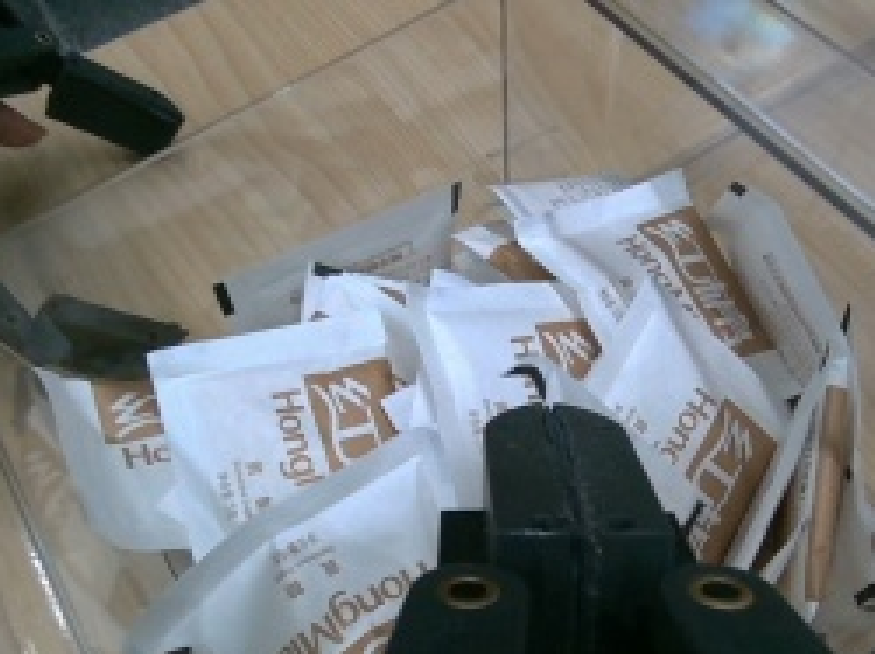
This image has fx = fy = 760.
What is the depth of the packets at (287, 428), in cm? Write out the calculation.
Actual size ~ 4.3 cm
Edge pixels: (176, 454), (384, 407)
Apparent size = sqrt((384 - 176)**2 + (454 - 407)**2) = 213 px
Depth = focal length * actual size / apparent size = 760 * 4.3 / 213 = 15.3 cm
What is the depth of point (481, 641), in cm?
6.6
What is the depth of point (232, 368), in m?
0.160
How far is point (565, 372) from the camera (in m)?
0.163
